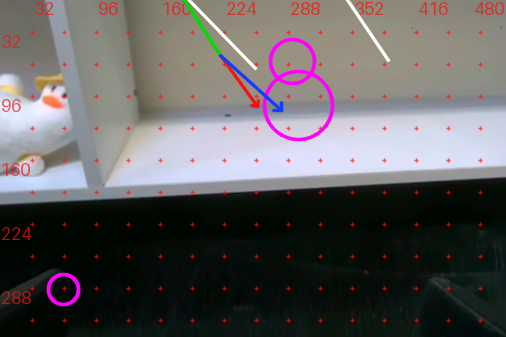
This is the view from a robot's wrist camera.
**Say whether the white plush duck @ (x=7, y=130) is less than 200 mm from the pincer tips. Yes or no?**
No.

